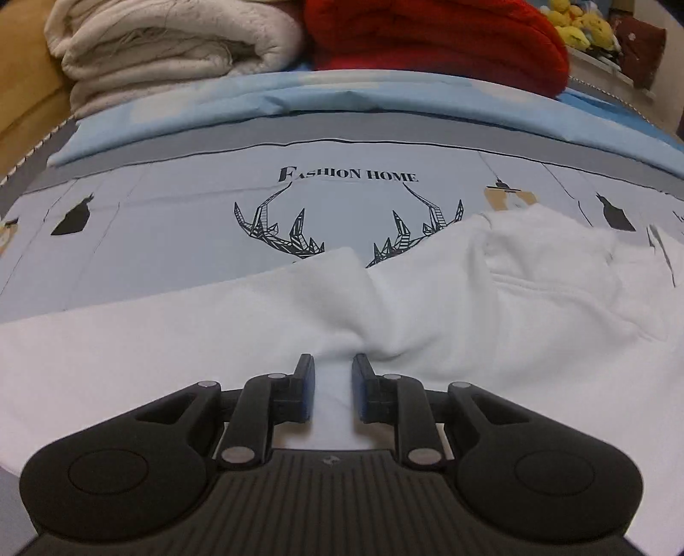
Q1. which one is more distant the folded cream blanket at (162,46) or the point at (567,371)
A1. The folded cream blanket at (162,46).

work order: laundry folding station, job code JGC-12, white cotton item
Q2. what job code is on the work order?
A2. the job code is JGC-12.

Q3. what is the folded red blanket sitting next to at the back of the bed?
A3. it's next to a folded cream blanket.

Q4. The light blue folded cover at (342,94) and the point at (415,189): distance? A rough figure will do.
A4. 21 cm.

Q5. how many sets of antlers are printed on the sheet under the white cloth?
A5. there's one set of antlers printed on it.

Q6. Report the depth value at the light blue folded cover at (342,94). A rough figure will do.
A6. 37 cm.

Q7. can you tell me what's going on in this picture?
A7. a black two-fingered gripper is held over a white piece of cloth spread on a bed with a printed sheet, with folded blankets at the back.

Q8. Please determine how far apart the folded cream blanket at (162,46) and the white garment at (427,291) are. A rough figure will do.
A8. 64 cm.

